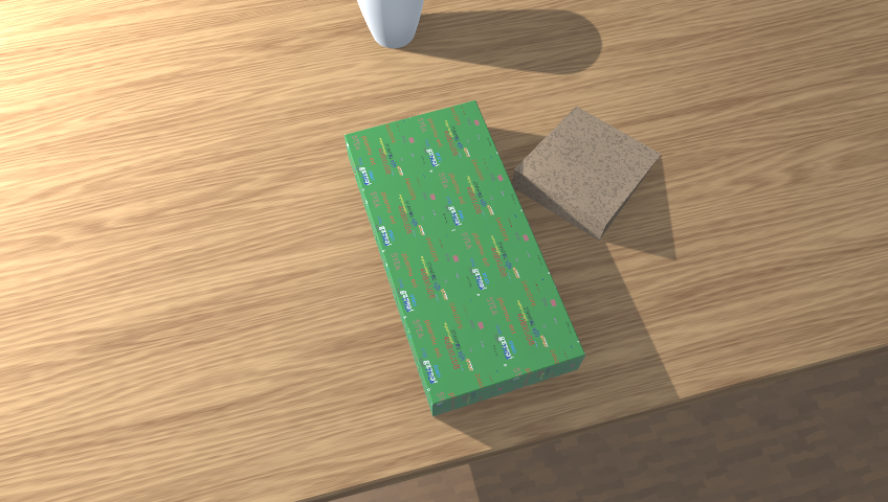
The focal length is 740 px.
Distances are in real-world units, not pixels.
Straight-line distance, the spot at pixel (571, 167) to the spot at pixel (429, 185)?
132mm
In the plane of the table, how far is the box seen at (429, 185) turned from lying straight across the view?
72°
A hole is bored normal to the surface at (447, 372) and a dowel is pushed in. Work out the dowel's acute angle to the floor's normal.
0°
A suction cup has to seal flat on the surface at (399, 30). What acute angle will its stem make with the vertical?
78°
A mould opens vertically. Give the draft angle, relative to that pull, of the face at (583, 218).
1°
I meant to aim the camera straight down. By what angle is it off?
26°
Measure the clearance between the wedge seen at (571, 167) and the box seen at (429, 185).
10mm
